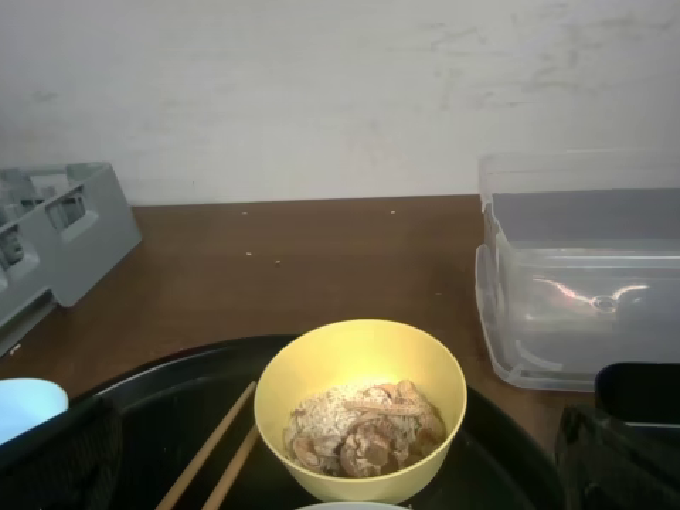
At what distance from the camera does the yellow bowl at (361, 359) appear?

29.9 centimetres.

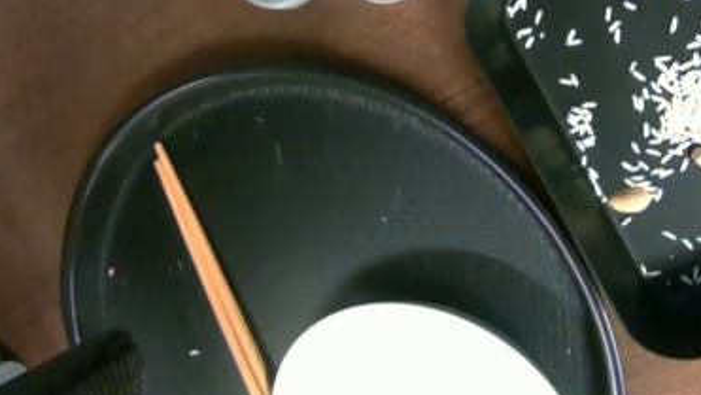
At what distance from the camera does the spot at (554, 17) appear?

26.7 centimetres.

